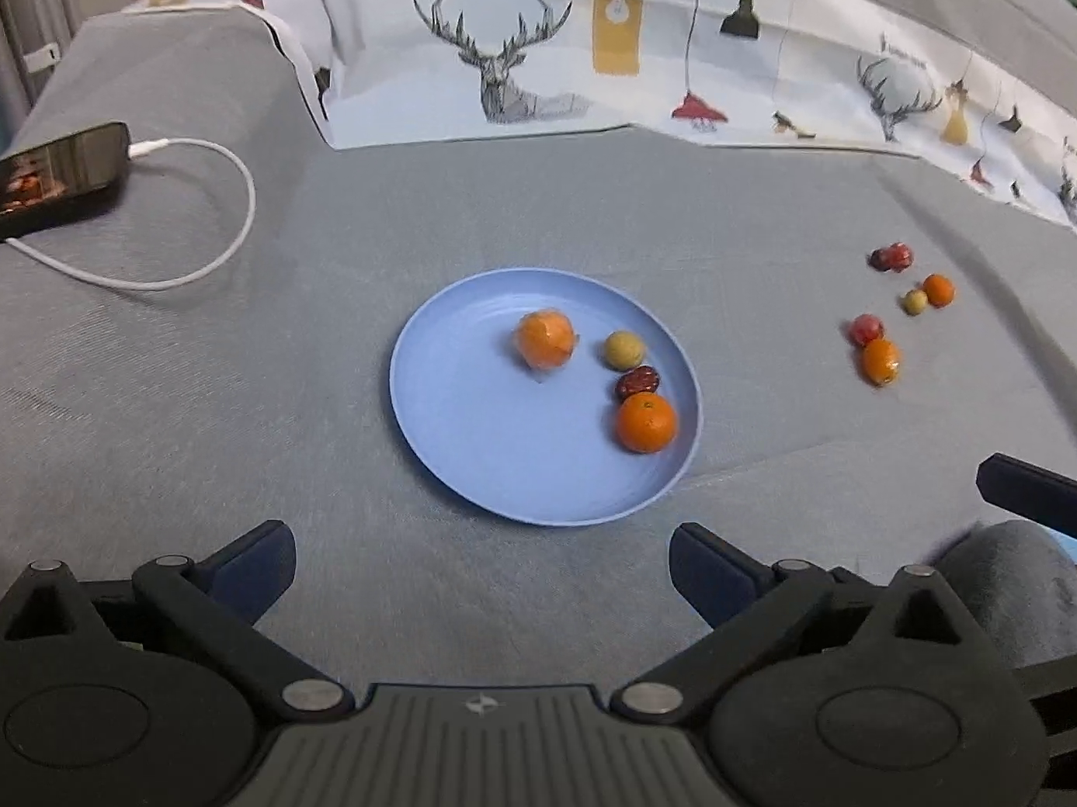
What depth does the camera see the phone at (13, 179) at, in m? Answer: 0.214 m
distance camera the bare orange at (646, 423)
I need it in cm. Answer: 33.5 cm
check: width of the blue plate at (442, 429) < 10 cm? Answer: no
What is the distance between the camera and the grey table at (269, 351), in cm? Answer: 30.5 cm
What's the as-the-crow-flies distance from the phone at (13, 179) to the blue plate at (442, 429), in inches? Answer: 11.5 in
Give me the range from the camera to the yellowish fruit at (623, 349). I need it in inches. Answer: 14.8 in
